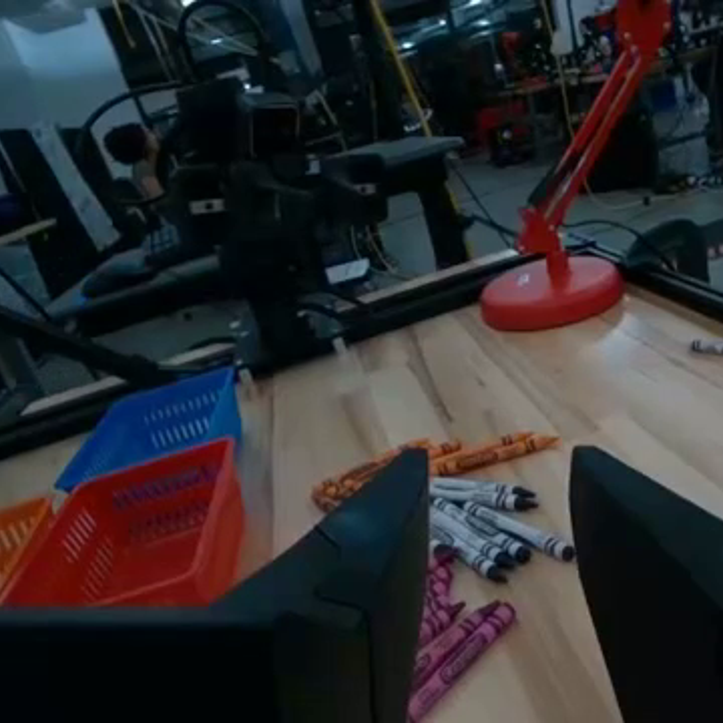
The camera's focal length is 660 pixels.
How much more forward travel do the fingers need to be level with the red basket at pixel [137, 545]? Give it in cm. 27.8 cm
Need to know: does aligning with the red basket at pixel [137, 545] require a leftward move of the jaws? yes
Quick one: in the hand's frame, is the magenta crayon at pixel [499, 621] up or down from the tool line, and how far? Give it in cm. down: 16.4 cm
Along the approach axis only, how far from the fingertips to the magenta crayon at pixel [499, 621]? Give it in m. 0.148 m
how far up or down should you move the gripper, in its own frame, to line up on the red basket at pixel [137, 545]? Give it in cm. down: 21.7 cm
